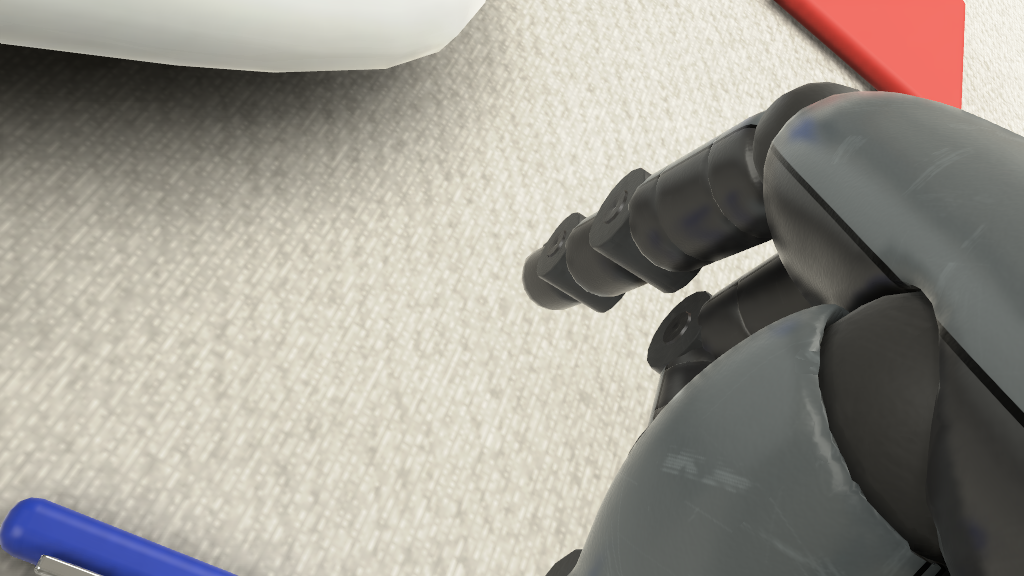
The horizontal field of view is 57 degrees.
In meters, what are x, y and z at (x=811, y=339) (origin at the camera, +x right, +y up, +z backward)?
(0.028, -0.005, -0.088)

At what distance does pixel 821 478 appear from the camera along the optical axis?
82 millimetres

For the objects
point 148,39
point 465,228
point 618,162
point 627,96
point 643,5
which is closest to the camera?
point 148,39

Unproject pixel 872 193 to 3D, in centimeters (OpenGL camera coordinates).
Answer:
(3.7, 1.0, -9.8)

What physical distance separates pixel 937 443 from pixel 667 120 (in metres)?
0.353

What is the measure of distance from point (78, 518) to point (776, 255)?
0.156 m

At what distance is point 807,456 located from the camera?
3.25 inches

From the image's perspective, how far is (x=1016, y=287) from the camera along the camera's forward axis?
0.074 m

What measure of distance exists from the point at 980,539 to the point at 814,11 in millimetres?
499

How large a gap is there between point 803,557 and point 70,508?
0.185 m

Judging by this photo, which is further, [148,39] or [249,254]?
[249,254]

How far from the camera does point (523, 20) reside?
1.296 ft

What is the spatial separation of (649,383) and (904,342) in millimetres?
253

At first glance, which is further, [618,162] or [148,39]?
[618,162]

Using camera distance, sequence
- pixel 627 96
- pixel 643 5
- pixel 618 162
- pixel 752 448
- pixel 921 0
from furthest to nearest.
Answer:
1. pixel 921 0
2. pixel 643 5
3. pixel 627 96
4. pixel 618 162
5. pixel 752 448

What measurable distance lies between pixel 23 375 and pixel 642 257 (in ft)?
0.496

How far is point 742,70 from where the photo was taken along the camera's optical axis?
18.53 inches

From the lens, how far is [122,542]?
0.208m

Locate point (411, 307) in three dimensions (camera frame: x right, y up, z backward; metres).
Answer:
(-0.031, -0.006, -0.294)

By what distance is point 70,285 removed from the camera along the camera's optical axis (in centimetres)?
24.1

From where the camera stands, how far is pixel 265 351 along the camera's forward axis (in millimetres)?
260

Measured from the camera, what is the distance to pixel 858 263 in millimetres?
95

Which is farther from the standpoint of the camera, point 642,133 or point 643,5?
point 643,5
